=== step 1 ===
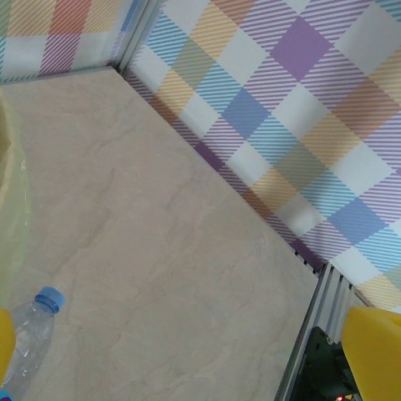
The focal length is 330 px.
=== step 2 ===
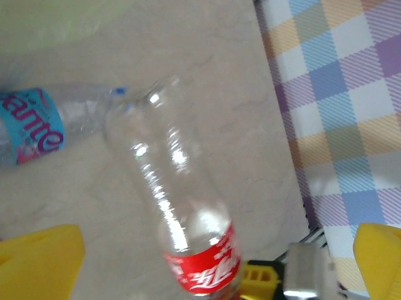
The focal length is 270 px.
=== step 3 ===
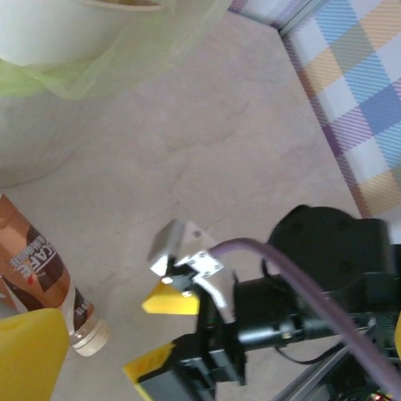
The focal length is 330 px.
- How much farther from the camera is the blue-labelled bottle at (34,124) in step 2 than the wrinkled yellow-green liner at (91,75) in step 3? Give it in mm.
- 82 mm.
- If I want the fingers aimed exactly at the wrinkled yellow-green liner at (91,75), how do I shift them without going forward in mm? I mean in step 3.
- Left by 72 mm and up by 57 mm.
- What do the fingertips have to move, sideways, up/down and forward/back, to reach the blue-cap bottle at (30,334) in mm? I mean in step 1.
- Left by 157 mm, down by 211 mm and forward by 186 mm.
